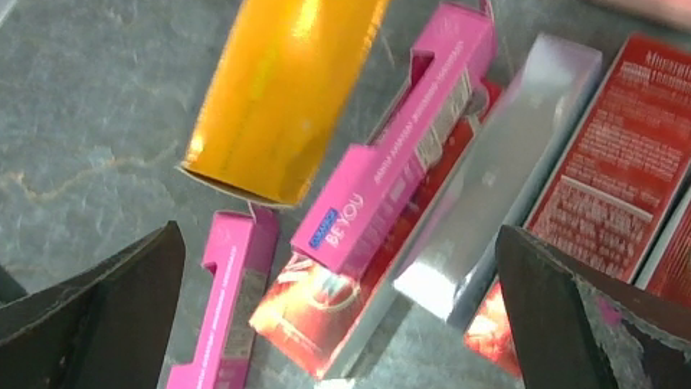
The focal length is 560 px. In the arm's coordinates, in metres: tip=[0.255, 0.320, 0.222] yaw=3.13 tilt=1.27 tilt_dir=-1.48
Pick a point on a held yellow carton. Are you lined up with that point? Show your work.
Held yellow carton: at (305, 33)
Spot straight below the gripper: (439, 315)
Error right in the picture: about -0.007 m
Error up in the picture: about 0.061 m
Picture right, in the arm's axes = (cos(yaw), sin(yaw)) = (cos(3.13), sin(3.13)) = (-1.000, 0.012)
Picture up, in the arm's axes = (-sin(yaw), cos(yaw)) = (-0.012, -1.000)
Move = error right * picture right + error up * picture up = -0.007 * (-1.000, 0.012) + 0.061 * (-0.012, -1.000) = (0.006, -0.061) m
New position = tip + move = (0.255, 0.320) + (0.006, -0.061) = (0.261, 0.259) m
Length of the move = sqrt(0.006^2 + (-0.061)^2) = 0.061 m
Lined up (within 0.02 m)? 0.061 >= 0.02, so no
